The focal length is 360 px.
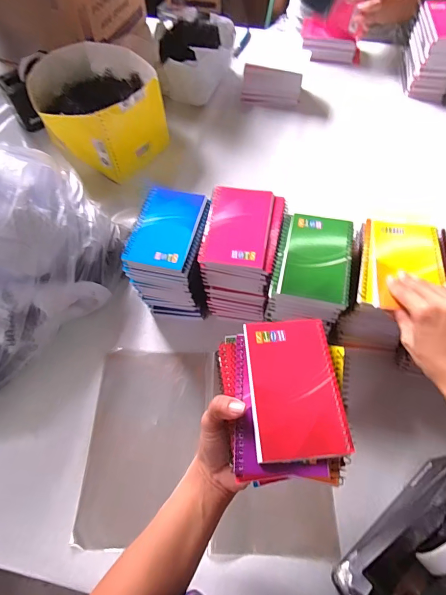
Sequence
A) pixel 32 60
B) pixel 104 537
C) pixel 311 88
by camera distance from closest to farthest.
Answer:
pixel 104 537, pixel 32 60, pixel 311 88

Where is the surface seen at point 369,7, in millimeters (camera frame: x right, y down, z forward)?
(314, -624, 781)

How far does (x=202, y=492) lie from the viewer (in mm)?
348

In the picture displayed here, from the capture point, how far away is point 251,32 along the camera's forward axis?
955mm

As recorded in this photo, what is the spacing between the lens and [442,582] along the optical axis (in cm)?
35.3

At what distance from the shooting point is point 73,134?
643 mm

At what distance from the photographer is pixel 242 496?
466mm

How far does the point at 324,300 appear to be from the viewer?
427 millimetres

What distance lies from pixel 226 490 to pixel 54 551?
25.5 centimetres

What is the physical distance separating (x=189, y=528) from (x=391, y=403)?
0.332m

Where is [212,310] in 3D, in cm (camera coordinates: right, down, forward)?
(-1.6, 2.1, 57.5)

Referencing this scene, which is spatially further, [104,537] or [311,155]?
[311,155]

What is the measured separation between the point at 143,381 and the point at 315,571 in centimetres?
32.2

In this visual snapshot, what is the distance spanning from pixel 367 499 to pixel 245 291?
12.57 inches

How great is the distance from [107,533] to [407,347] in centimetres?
41.8

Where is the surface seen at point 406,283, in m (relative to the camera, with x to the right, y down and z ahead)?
(0.210, -0.016, 0.413)

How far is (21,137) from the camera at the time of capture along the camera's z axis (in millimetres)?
796

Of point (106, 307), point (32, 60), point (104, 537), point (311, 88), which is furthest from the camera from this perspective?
point (311, 88)

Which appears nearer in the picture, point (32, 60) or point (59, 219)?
point (59, 219)

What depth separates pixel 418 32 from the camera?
775mm

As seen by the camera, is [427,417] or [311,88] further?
[311,88]

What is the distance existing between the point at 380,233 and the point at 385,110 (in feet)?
1.686

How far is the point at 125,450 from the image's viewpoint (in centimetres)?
48.7
